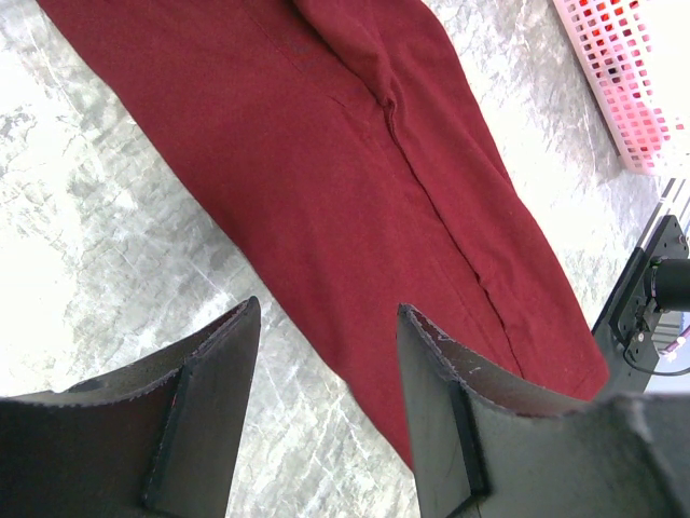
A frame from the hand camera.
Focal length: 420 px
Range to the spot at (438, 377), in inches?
Depth: 3.3 inches.

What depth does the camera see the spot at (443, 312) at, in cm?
Looks like 33.7 centimeters.

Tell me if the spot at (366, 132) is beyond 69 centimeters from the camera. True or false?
false

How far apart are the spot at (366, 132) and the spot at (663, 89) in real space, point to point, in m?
Looks like 0.308 meters.

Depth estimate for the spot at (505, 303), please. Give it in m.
I'd say 0.372 meters.

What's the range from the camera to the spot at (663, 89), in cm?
The camera is 39.3 centimeters from the spot at (663, 89).

